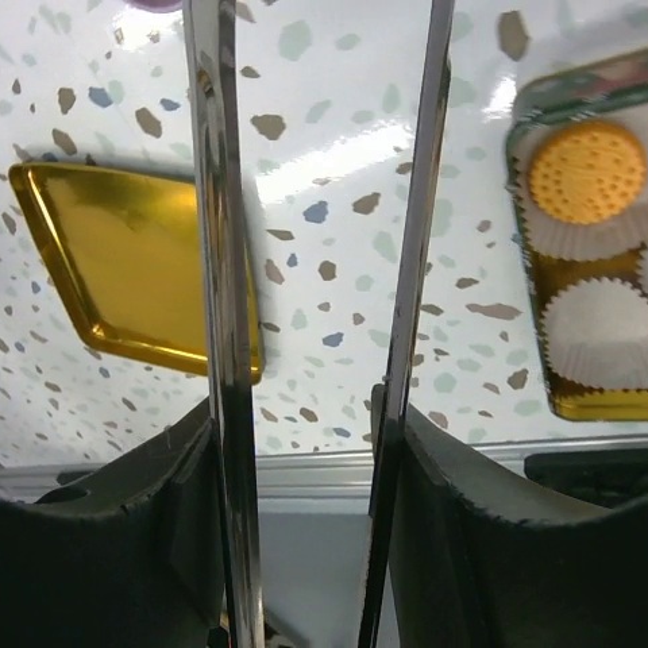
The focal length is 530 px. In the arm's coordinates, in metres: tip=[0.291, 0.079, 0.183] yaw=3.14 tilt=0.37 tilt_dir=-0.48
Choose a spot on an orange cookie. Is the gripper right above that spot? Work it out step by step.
Orange cookie: pixel (587, 172)
Where the gripper would land: (306, 396)
Offset right in the image ≈ 0.079 m
Offset up in the image ≈ 0.010 m
Image right, in the arm's axes = (cos(yaw), sin(yaw)) = (cos(3.14), sin(3.14)) = (-1.000, 0.002)
Image up, in the arm's axes = (-sin(yaw), cos(yaw)) = (-0.002, -1.000)
Move = offset right × image right + offset up × image up = 0.079 × (-1.000, 0.002) + 0.010 × (-0.002, -1.000) = (-0.079, -0.010) m
Goal = tip + move = (0.291, 0.079) + (-0.079, -0.010) = (0.212, 0.069) m
Length of the move = √((-0.079)² + (-0.010)²) = 0.080 m
Lined up (within 0.02 m)? 0.080 ≥ 0.02, so no
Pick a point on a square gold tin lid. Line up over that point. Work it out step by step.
Square gold tin lid: pixel (114, 232)
Where the gripper would land: (306, 396)
Offset right in the image ≈ -0.210 m
Offset up in the image ≈ -0.084 m (measured parallel to the ground, though from here the point appears above the landing spot)
Image right, in the arm's axes = (cos(yaw), sin(yaw)) = (cos(3.14), sin(3.14)) = (-1.000, 0.002)
Image up, in the arm's axes = (-sin(yaw), cos(yaw)) = (-0.002, -1.000)
Move = offset right × image right + offset up × image up = -0.210 × (-1.000, 0.002) + (-0.084) × (-0.002, -1.000) = (0.210, 0.084) m
Goal = tip + move = (0.291, 0.079) + (0.210, 0.084) = (0.501, 0.163) m
Length of the move = √(0.210² + 0.084²) = 0.226 m
Lined up before the move (within 0.02 m)? 0.226 ≥ 0.02, so no
